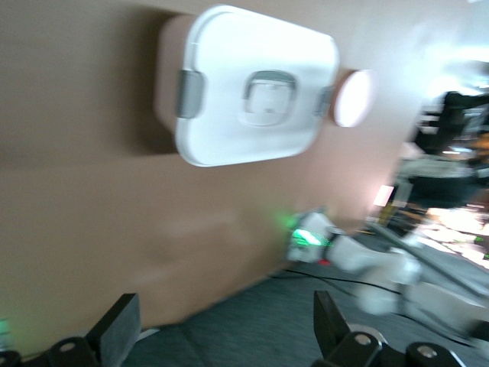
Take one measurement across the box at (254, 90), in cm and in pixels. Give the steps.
Real span ≈ 24.1 cm
Endpoints: (242, 163), (268, 16)
Span in the image = √((268 - 242)² + (163 - 16)²) = 149 px
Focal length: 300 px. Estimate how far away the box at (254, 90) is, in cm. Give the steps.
Depth = focal length · real span / span in the image = 300 · 24.1 / 149 = 48.5 cm
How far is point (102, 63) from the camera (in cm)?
46.1
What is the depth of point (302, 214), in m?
1.117
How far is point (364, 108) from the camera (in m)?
1.027
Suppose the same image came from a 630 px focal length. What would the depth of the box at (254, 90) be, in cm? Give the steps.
Depth = focal length · real span / span in the image = 630 · 24.1 / 149 = 101.9 cm
